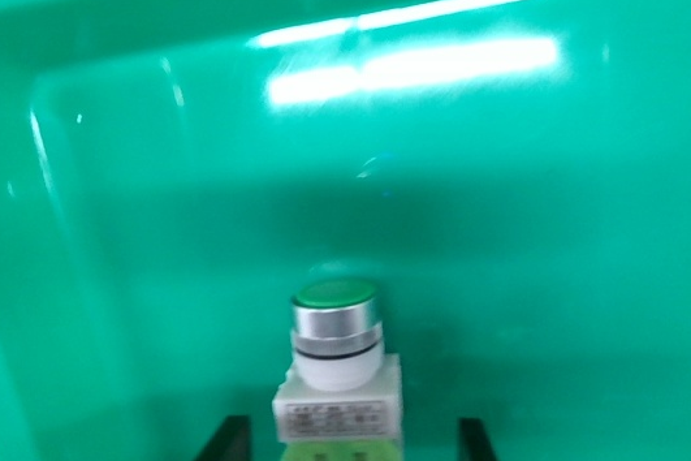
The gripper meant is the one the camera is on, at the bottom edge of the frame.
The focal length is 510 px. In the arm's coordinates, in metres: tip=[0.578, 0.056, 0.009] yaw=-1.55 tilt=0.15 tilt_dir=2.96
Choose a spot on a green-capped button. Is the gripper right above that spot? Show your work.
Green-capped button: at (340, 395)
Where the gripper would land: (353, 440)
Gap right in the image ≈ -0.003 m
Gap up in the image ≈ 0.022 m
Image right, in the arm's axes = (cos(yaw), sin(yaw)) = (cos(-1.55), sin(-1.55)) = (0.021, -1.000)
Image up, in the arm's axes = (-sin(yaw), cos(yaw)) = (1.000, 0.021)
Move = gap right · image right + gap up · image up = -0.003 · (0.021, -1.000) + 0.022 · (1.000, 0.021) = (0.022, 0.003) m
New position = tip + move = (0.578, 0.056) + (0.022, 0.003) = (0.600, 0.059) m
Distance to move = √(0.022² + 0.003²) = 0.022 m
Lined up (within 0.02 m)? 0.022 ≥ 0.02, so no
